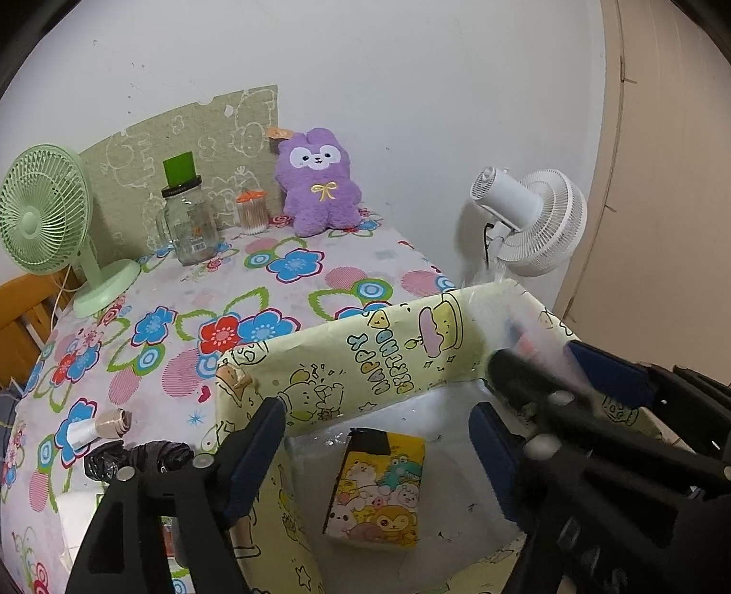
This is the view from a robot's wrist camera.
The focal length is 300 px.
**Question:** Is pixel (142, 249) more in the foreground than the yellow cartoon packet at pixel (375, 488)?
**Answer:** No

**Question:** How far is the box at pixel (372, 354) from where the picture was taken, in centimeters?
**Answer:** 16.7 centimeters

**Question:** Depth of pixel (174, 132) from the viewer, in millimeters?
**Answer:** 414 millimeters

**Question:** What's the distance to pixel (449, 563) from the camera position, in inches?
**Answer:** 4.5 inches

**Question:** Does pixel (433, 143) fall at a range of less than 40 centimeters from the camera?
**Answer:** No

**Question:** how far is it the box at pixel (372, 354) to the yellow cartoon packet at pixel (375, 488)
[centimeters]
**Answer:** 7.7 centimeters

